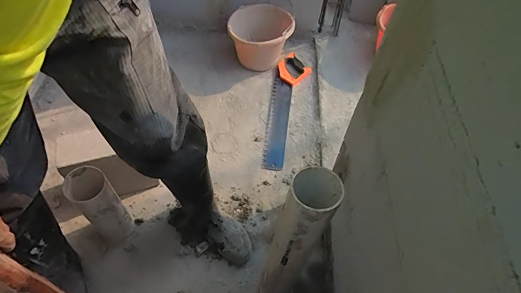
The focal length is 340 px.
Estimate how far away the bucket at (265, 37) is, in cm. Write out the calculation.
Edges: (226, 28), (295, 28)
Physical size ~ 27.1 cm
Size in the image = 295 - 226 = 69 px
Depth = focal length * physical size / size in the image = 340 * 27.1 / 69 = 133.5 cm
